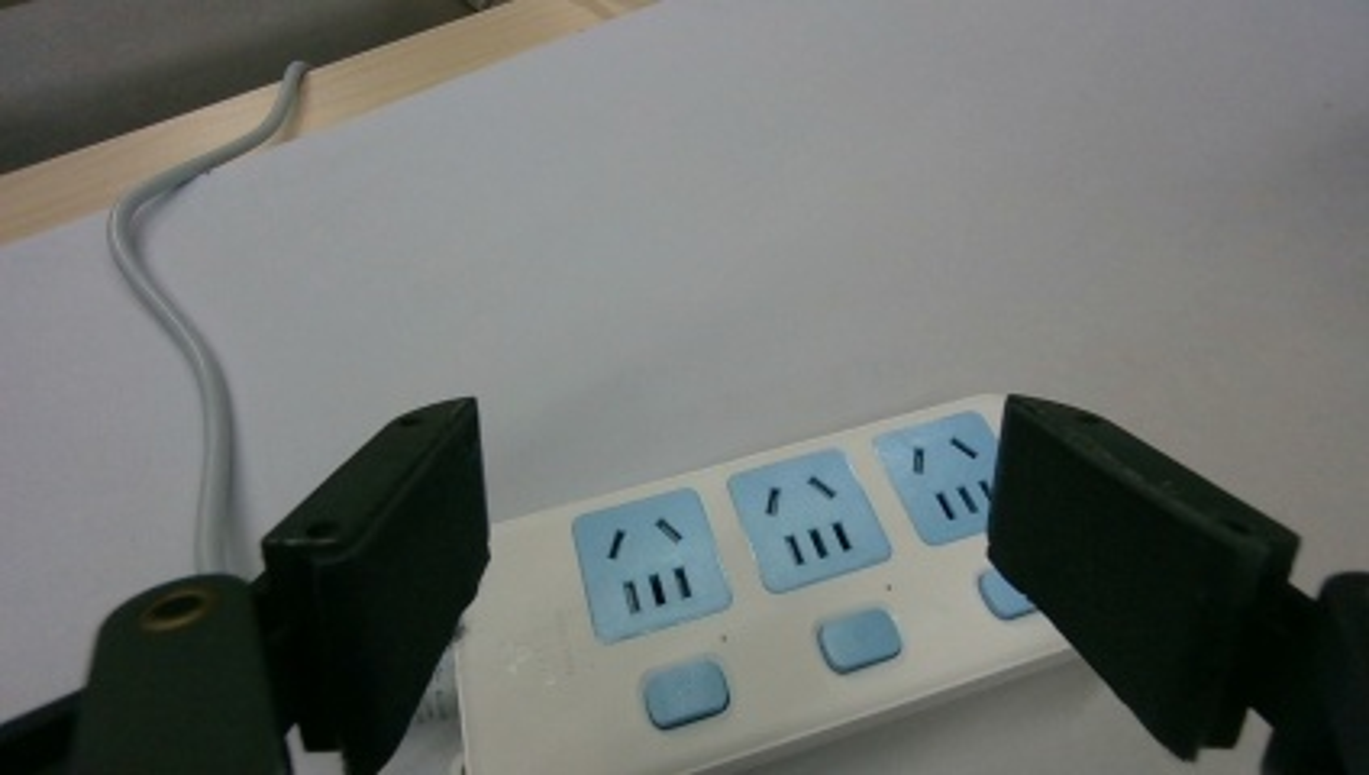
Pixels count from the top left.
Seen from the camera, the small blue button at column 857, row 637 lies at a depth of 0.16 metres.
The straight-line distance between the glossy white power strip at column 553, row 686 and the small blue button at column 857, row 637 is 0.07 metres.
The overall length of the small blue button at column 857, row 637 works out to 0.02 metres.
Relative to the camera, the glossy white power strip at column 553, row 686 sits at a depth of 0.16 metres.
